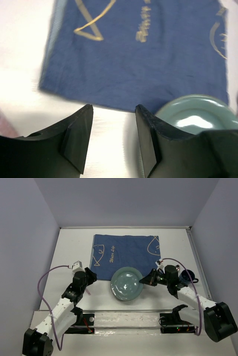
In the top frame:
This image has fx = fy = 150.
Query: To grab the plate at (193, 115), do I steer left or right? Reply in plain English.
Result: The plate at (193, 115) lies to the gripper's right.
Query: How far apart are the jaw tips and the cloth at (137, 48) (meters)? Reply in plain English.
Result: The distance separating the cloth at (137, 48) from the fingertips is 0.186m.
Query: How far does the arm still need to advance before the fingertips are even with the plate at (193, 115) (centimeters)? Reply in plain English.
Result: The plate at (193, 115) lies ahead of the gripper tips, along the gripper axis, by 6.5cm.
